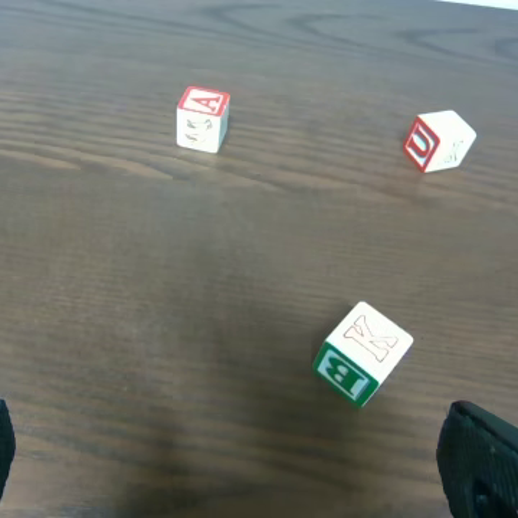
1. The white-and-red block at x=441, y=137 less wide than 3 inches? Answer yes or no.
Yes
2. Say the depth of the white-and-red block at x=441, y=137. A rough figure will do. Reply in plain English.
The scene depth at the white-and-red block at x=441, y=137 is 12 inches.
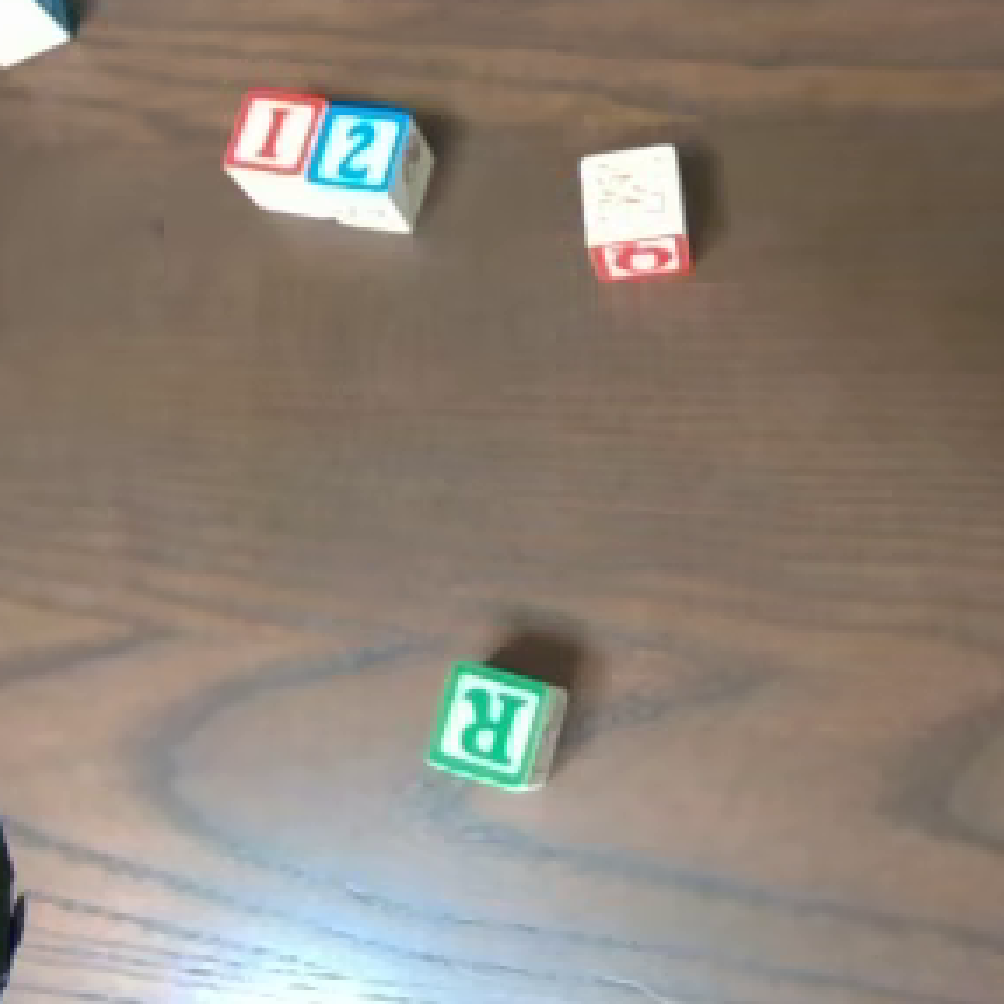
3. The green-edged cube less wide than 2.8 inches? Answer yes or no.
Yes
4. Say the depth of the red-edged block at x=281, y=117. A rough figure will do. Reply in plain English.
The scene depth at the red-edged block at x=281, y=117 is 15 inches.
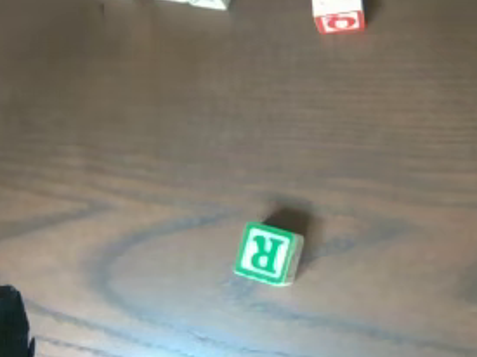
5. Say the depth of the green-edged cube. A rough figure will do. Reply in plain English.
The scene depth at the green-edged cube is 12 inches.
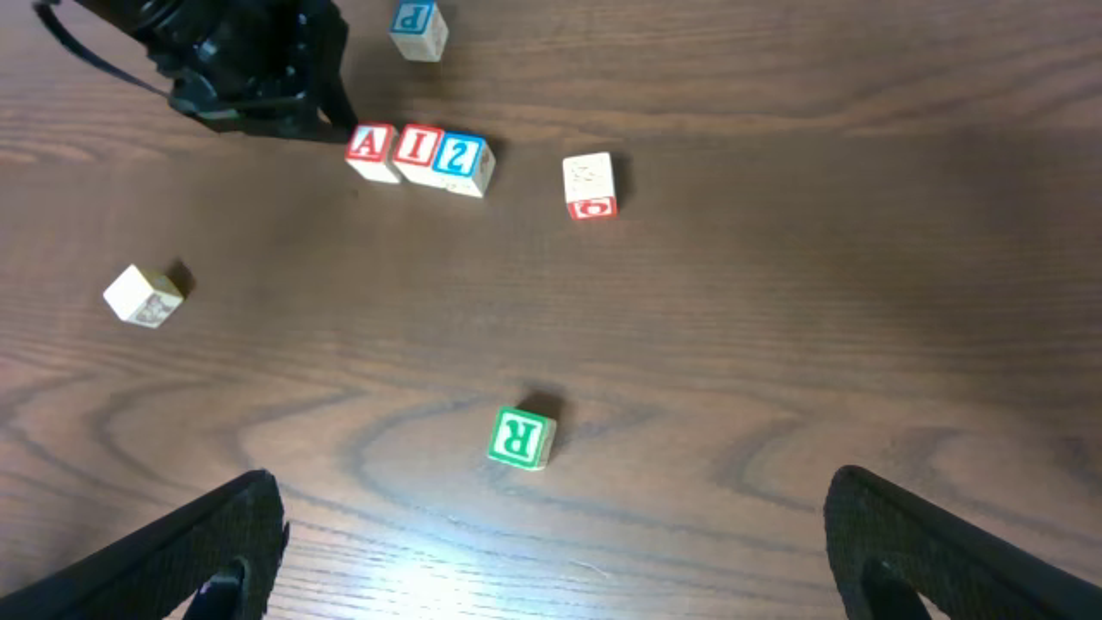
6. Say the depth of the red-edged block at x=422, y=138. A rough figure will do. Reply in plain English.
The scene depth at the red-edged block at x=422, y=138 is 15 inches.
